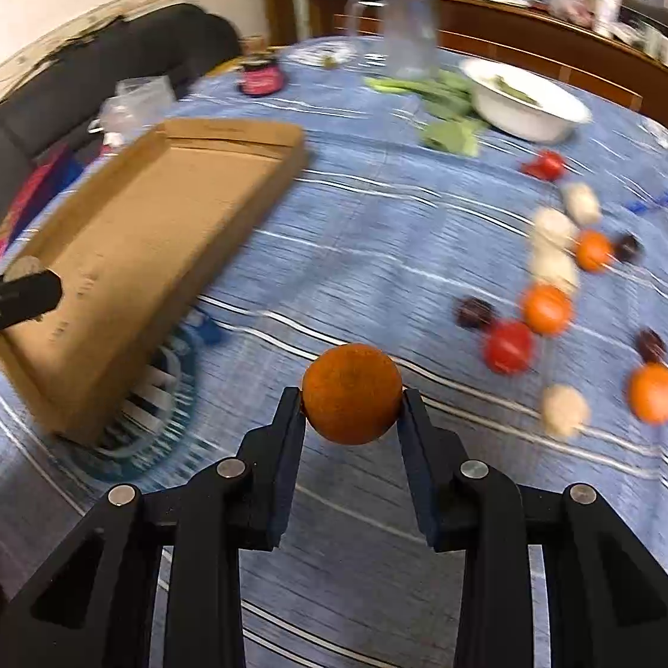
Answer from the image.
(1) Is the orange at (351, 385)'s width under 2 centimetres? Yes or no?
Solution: No.
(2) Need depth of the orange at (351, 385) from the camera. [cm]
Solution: The depth is 11 centimetres.
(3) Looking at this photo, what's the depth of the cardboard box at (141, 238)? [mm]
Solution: Estimated at 281 millimetres.
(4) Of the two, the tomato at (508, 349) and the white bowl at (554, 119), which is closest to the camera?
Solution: The nearer one is the tomato.
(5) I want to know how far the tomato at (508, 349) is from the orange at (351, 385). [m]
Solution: Somewhere around 0.11 metres.
